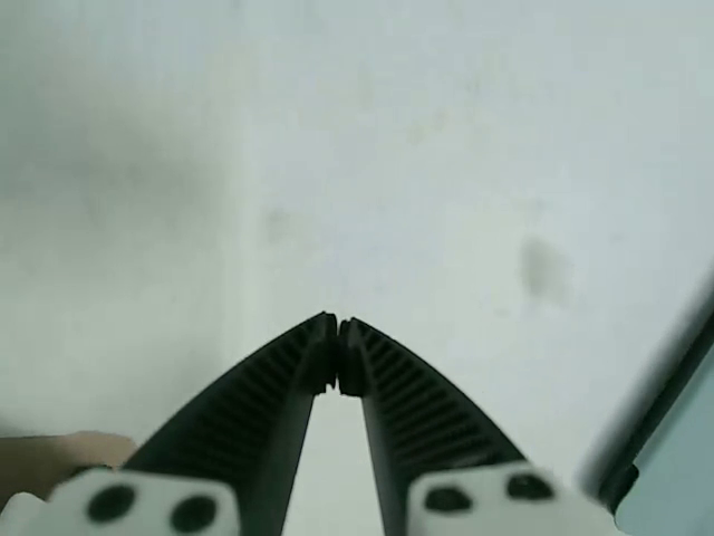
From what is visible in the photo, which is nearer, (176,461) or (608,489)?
(176,461)

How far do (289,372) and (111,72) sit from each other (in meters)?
0.121

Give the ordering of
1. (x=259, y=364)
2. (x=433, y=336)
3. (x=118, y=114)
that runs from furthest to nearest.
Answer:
1. (x=433, y=336)
2. (x=118, y=114)
3. (x=259, y=364)

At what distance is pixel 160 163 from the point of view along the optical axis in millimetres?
173

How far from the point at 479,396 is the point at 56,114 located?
0.640 feet

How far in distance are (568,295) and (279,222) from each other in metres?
0.130

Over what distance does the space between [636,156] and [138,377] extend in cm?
21.9

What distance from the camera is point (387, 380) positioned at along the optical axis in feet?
0.354

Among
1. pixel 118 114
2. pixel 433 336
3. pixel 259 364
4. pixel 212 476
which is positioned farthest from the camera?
pixel 433 336

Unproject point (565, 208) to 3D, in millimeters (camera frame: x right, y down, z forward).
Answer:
(84, -25, 213)

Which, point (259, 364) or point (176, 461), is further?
point (259, 364)

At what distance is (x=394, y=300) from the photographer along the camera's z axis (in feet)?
0.673

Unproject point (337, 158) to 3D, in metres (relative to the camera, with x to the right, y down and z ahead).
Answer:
(-0.011, -0.041, 0.187)

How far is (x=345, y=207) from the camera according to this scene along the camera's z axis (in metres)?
0.192

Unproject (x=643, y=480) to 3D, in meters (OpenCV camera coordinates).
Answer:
(0.135, 0.103, 0.246)

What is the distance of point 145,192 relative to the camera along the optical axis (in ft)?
0.572

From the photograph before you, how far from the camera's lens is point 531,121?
200 mm

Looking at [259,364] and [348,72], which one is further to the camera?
[348,72]

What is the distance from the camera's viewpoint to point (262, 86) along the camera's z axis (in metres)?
0.175

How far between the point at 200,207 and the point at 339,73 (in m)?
0.069

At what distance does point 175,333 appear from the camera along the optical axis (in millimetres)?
188

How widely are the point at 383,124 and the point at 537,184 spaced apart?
70 mm

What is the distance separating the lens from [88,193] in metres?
0.170
